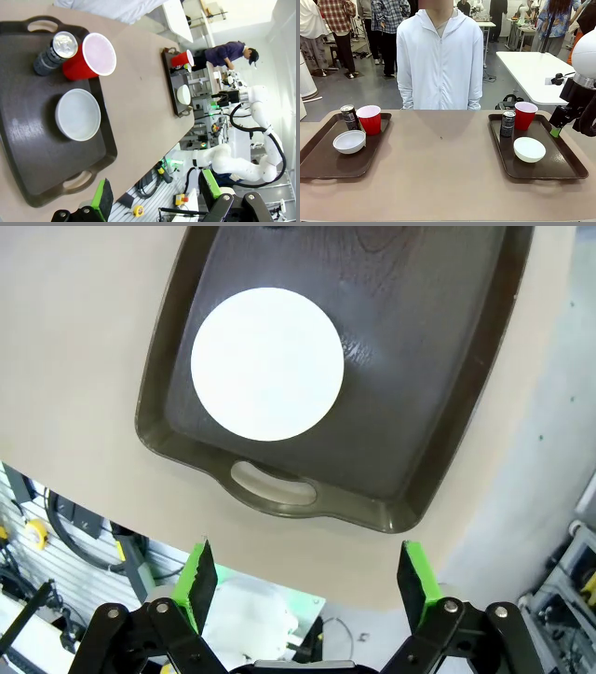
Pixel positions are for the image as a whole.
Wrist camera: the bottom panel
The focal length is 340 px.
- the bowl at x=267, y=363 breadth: 11 cm.
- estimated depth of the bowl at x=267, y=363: 23 cm.
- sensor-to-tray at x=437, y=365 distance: 28 cm.
